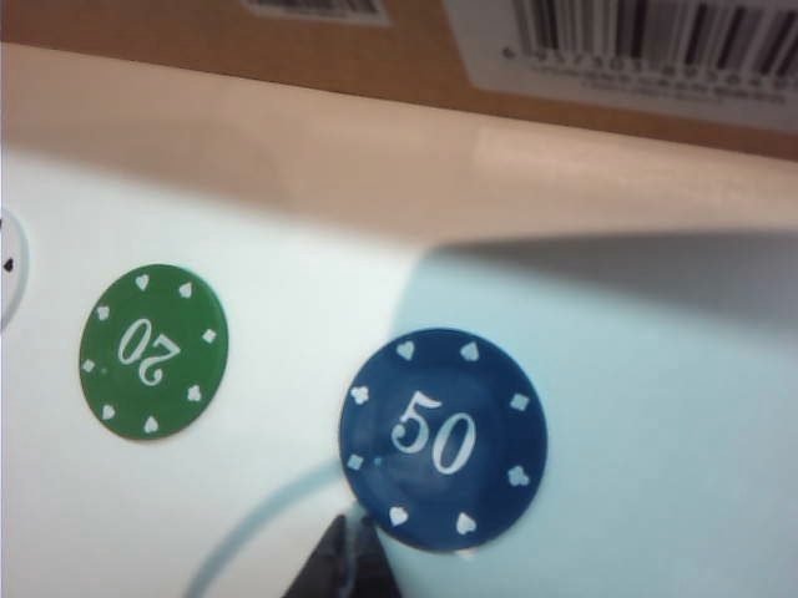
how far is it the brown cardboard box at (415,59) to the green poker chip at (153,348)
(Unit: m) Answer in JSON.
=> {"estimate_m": 0.08}
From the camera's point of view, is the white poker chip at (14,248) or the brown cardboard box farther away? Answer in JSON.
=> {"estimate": "white poker chip"}
